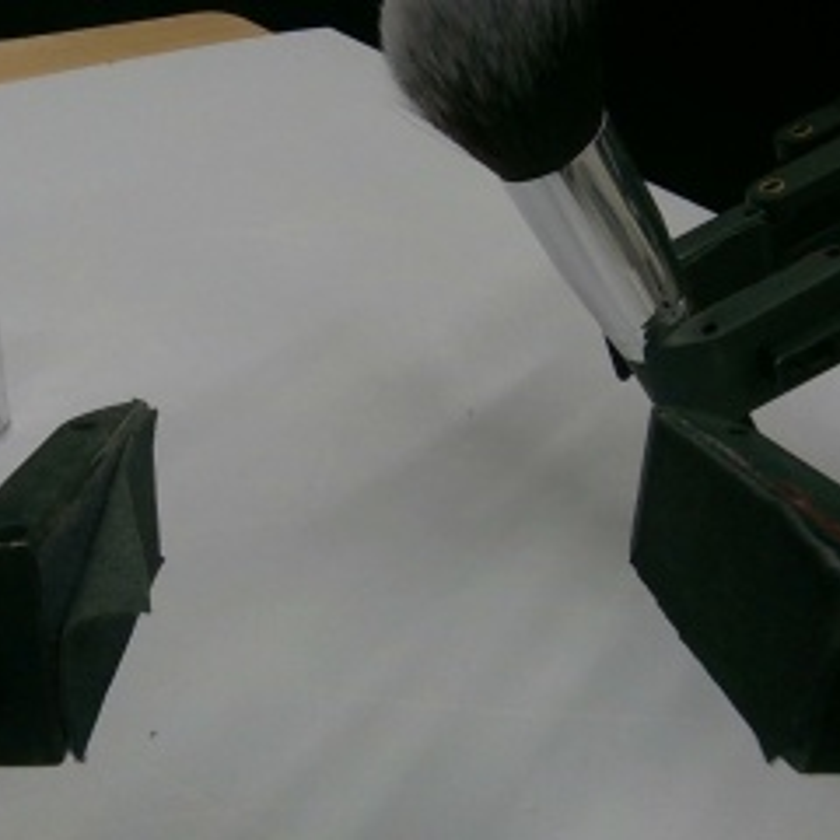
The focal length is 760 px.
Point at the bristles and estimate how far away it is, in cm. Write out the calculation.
Pixel: (491, 82)
Endpoints: (404, 91), (600, 91)
Apparent size = 600 - 404 = 196 px
True size ≈ 3.0 cm
Distance = focal length * true size / apparent size = 760 * 3.0 / 196 = 11.6 cm
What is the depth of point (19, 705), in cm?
7.0
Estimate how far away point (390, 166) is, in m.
0.407
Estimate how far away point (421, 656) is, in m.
0.199
